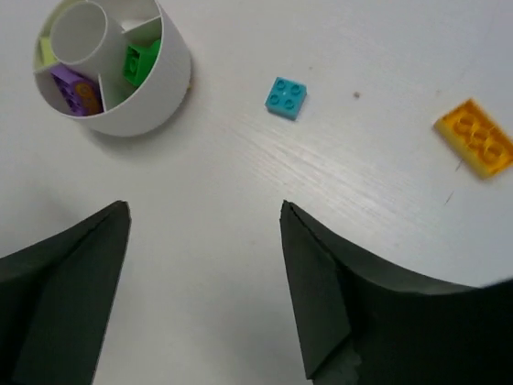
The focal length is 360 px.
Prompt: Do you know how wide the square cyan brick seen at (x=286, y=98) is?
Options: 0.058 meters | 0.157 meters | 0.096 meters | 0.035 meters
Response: 0.035 meters

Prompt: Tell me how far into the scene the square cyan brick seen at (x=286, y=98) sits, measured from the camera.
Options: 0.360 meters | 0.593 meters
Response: 0.360 meters

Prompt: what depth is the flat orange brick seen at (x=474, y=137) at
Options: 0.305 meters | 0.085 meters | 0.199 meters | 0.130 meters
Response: 0.305 meters

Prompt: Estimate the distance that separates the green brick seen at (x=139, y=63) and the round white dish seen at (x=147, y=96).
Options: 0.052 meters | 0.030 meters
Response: 0.030 meters

